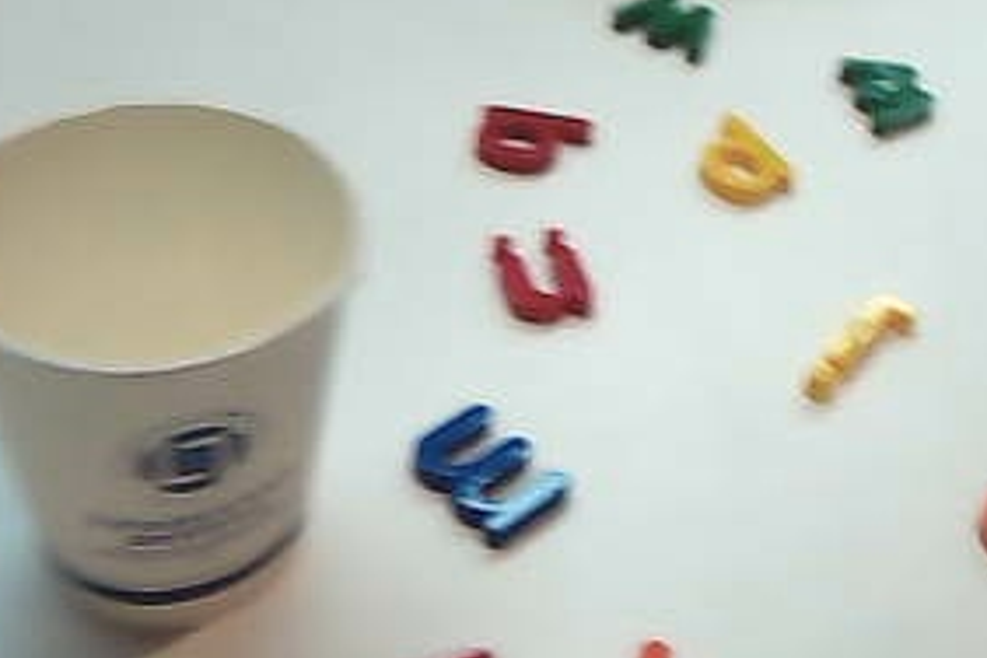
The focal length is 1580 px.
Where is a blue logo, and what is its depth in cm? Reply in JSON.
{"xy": [194, 453], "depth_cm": 27.5}
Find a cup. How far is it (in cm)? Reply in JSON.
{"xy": [141, 260], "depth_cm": 32.1}
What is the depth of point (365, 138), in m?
0.441
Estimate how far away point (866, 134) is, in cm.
47.1
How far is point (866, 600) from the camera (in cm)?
34.2
